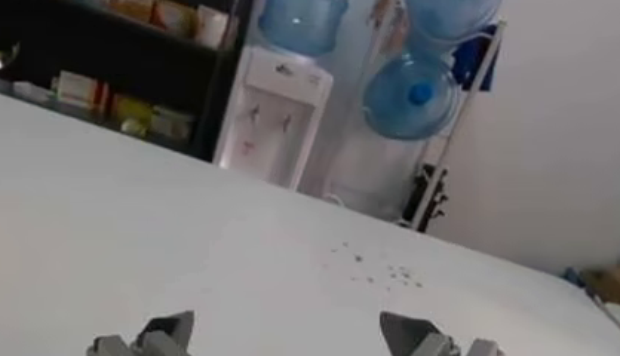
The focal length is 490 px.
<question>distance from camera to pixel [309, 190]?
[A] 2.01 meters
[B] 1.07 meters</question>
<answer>[A]</answer>
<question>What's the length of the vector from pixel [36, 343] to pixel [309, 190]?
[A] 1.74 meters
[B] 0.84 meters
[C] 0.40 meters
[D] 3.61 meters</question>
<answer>[A]</answer>
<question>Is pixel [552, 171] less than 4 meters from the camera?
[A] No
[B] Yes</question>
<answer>[B]</answer>
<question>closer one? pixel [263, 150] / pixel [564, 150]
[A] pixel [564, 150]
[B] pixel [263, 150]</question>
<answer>[B]</answer>
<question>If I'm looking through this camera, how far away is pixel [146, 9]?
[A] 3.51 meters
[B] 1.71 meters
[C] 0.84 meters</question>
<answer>[B]</answer>
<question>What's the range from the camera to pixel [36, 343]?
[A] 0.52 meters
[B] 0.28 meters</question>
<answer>[B]</answer>
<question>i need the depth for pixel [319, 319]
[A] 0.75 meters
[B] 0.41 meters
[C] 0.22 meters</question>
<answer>[B]</answer>
